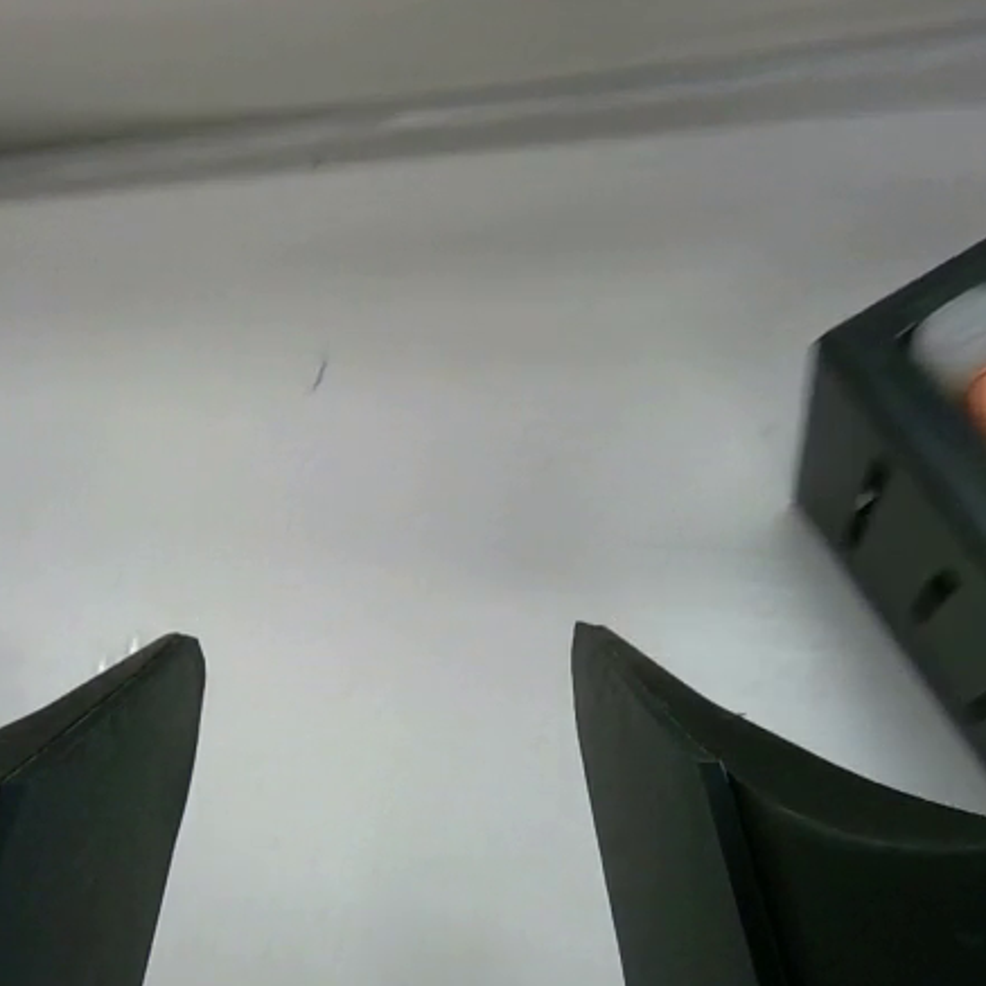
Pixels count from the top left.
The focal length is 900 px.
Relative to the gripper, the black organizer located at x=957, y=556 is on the right.
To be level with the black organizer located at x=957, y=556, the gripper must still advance 5 cm.
